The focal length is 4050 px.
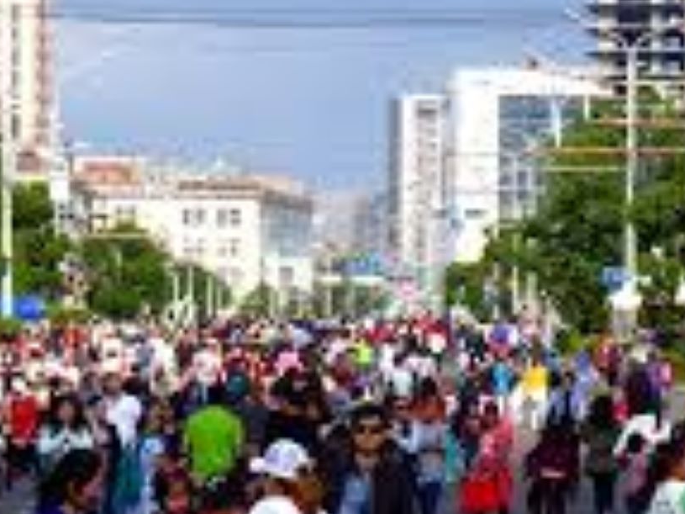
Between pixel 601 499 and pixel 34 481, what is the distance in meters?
11.2

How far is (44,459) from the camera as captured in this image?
1447 inches

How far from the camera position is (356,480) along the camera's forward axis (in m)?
22.8

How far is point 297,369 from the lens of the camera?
151 feet

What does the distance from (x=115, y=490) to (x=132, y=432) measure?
310cm

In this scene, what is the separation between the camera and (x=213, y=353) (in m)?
76.0

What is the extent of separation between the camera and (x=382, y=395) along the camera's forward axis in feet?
190

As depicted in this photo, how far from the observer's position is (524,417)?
237ft

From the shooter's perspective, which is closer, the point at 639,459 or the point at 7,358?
the point at 639,459

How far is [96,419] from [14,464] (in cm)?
996

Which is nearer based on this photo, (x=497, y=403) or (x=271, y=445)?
(x=271, y=445)

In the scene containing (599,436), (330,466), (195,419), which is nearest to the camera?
(330,466)

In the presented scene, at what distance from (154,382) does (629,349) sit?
57.9ft

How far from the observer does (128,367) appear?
2692 inches

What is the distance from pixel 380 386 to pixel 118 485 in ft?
102

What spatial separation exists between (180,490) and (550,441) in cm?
1589

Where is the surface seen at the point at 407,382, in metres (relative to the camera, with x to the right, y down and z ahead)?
(1.04, 2.01, 64.90)

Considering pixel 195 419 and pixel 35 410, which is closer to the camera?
pixel 195 419

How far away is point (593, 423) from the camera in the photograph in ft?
143

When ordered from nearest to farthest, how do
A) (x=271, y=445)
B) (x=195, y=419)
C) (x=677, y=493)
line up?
(x=271, y=445) < (x=677, y=493) < (x=195, y=419)

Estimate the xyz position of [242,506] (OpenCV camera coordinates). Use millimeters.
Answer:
(-483, 1200, 19548)

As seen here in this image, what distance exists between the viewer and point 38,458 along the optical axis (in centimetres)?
4125

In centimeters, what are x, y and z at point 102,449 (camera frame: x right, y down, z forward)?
(-216, 174, 3659)
